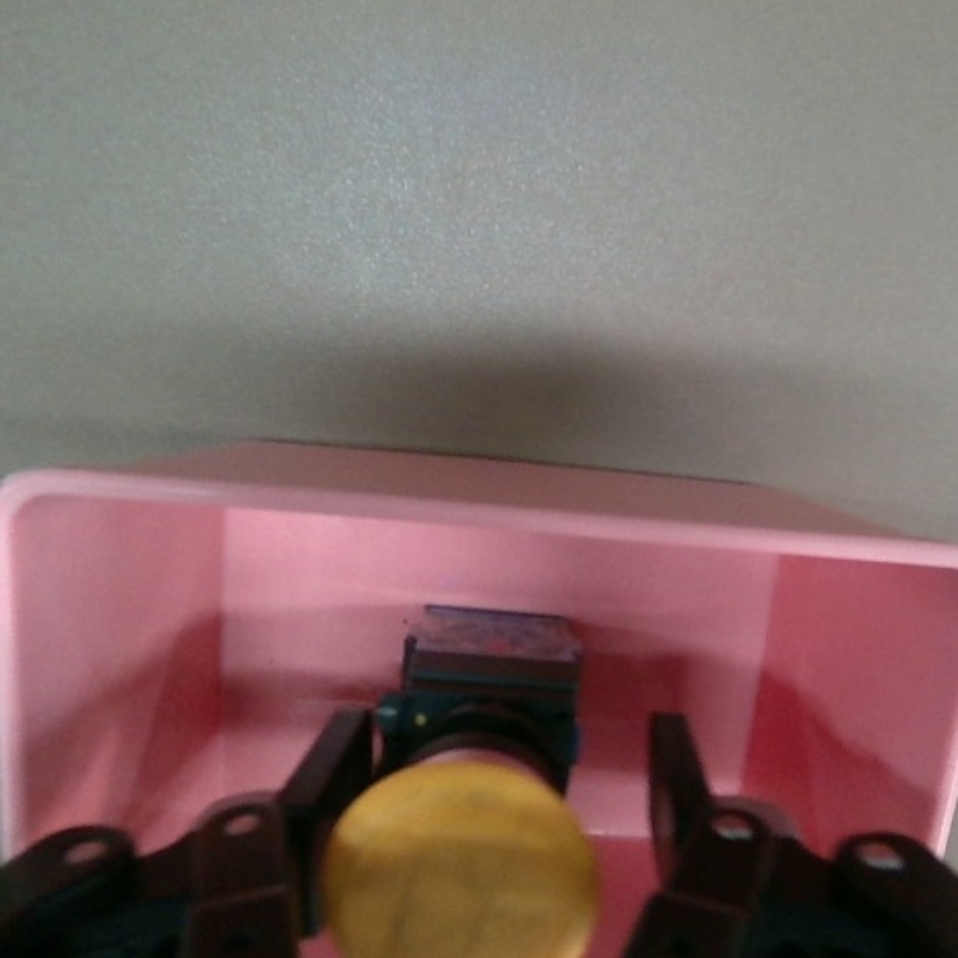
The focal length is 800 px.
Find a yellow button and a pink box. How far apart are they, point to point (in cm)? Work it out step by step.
Yellow button: pixel (461, 859), depth ≈ 10.8 cm
Pink box: pixel (195, 605), depth ≈ 16.4 cm
Difference across the image ≈ 6.7 cm
Depth difference = 16.4 - 10.8 = 5.6 cm
Distance = sqrt(difference across the image^2 + depth difference^2) = sqrt(6.7^2 + 5.6^2) = 8.7 cm
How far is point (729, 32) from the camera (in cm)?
16.6
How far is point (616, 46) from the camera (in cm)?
16.5
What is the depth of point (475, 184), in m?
0.168
